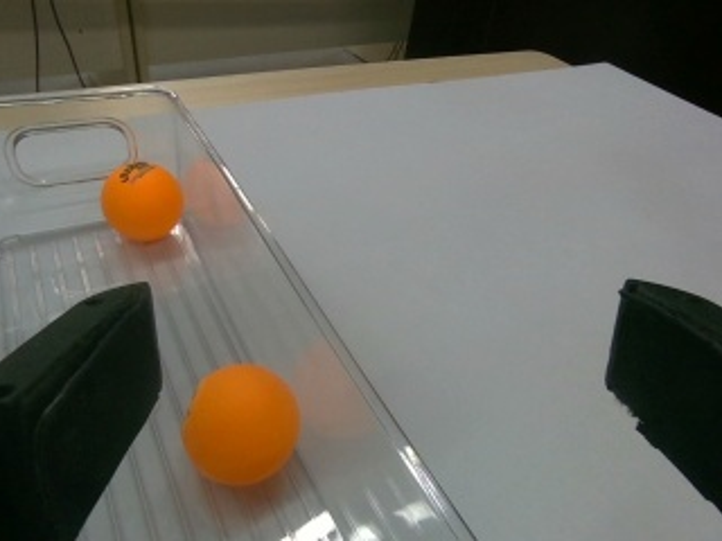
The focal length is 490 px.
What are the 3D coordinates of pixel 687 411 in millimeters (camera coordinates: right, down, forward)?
(49, 21, 76)

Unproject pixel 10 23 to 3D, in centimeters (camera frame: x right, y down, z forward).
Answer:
(-85.2, -60.0, 113.4)

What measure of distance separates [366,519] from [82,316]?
138 millimetres

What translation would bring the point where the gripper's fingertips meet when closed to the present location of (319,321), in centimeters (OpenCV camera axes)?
(-1.6, 0.8, 3.3)

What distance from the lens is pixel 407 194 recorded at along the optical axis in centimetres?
33.6

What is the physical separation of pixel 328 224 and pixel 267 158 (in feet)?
0.253

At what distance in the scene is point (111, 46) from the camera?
129.5 centimetres

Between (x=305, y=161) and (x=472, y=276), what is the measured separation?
0.142 meters

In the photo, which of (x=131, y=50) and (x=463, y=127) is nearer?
(x=463, y=127)

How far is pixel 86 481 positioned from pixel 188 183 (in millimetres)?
206

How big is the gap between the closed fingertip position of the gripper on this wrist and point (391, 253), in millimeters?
176

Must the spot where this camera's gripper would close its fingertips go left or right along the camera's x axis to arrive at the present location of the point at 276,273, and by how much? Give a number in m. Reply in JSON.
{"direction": "left", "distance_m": 0.031}

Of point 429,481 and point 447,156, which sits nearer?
point 429,481

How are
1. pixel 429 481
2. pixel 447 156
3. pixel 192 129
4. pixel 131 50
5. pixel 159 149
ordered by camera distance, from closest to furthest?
pixel 429 481
pixel 192 129
pixel 159 149
pixel 447 156
pixel 131 50

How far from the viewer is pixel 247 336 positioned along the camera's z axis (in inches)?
8.85

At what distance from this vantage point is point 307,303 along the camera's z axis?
0.494 ft

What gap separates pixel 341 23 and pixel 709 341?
1.796 metres

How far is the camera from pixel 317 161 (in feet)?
1.132

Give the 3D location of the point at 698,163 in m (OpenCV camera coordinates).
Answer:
(0.306, -0.097, 0.460)

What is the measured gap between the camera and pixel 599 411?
0.231 meters

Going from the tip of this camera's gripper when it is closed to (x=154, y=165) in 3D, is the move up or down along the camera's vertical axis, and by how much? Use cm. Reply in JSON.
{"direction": "up", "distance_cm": 6.0}

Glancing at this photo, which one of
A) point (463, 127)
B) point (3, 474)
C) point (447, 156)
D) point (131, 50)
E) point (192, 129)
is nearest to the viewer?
point (3, 474)

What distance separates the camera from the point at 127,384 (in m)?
0.076

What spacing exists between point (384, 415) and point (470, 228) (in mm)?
208

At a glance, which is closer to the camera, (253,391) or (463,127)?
(253,391)

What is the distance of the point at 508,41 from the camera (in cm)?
129.9

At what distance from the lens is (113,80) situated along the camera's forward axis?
1342 millimetres
